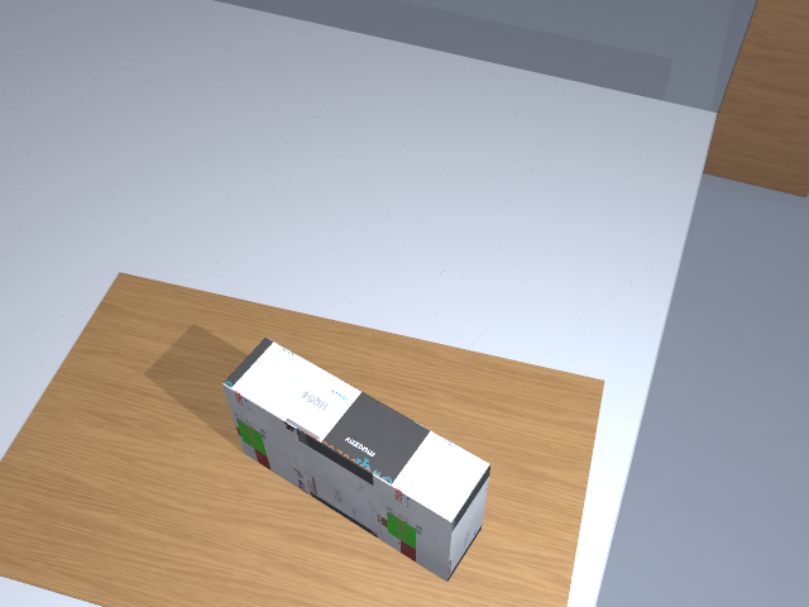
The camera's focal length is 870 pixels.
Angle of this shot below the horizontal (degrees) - 52°
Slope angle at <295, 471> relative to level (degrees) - 90°
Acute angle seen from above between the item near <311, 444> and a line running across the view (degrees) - 33°
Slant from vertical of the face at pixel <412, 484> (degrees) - 90°
